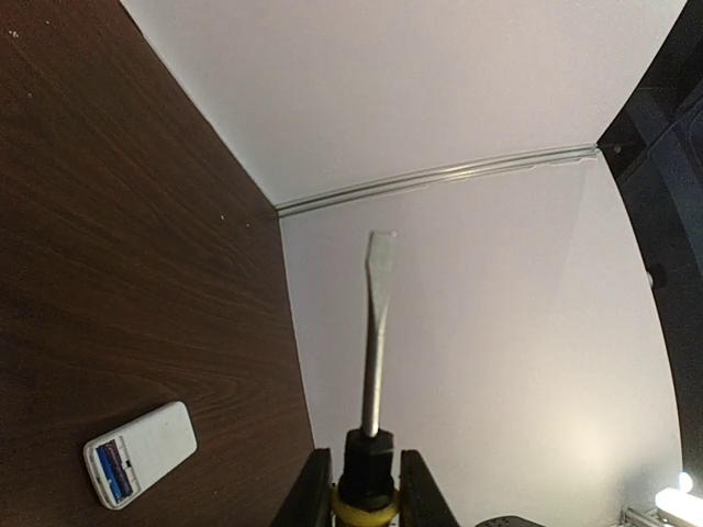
> For the batteries near (113, 471) and the pale wall near (527, 328), whose distance to the camera is larger?
the pale wall
> Let me know whether point (386, 36) is farther from the camera than 90 centimetres.
nope
> Can you tell how far point (383, 58) is from the camera (centimetres)? No need to be exact. Write numbers in words.
fifty-five centimetres
> Tell me how far into the scene point (131, 219) sits, measured from the camera. Measure in centimetres. No need to be exact. Write numbers in words.
thirty-two centimetres
